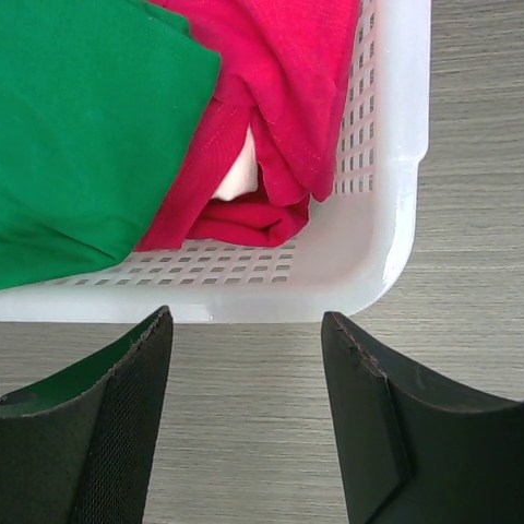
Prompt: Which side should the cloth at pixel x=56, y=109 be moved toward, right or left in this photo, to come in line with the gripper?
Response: right

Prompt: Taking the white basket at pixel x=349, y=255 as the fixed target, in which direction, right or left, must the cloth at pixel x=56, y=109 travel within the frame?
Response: right

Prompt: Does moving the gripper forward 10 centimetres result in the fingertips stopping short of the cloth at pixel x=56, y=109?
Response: no

